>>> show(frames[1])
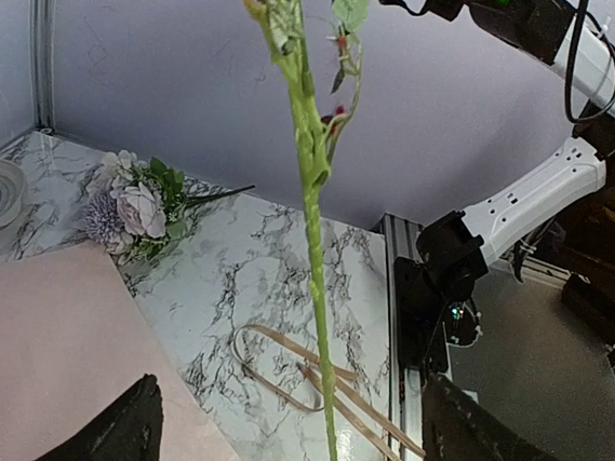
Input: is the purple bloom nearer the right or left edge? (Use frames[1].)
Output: Left.
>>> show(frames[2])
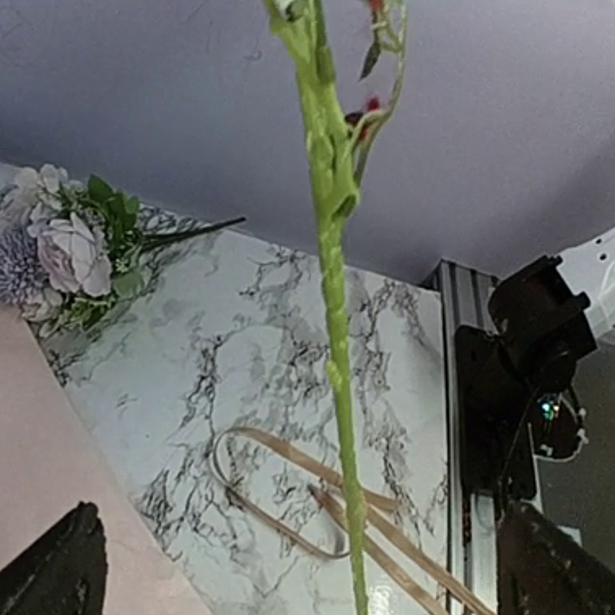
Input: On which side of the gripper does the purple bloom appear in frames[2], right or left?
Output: Left.
